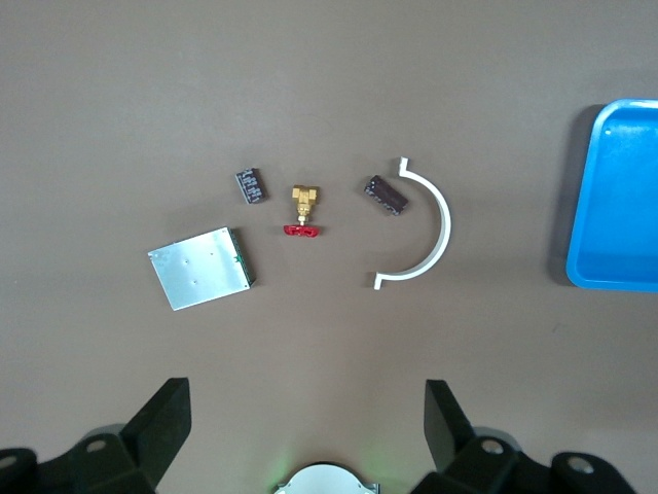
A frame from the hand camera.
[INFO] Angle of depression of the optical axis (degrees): 76
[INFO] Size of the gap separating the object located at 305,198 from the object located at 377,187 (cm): 6.8
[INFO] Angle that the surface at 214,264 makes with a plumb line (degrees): 90
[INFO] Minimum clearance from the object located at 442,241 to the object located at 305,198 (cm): 10.0
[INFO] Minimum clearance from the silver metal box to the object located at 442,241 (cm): 18.4
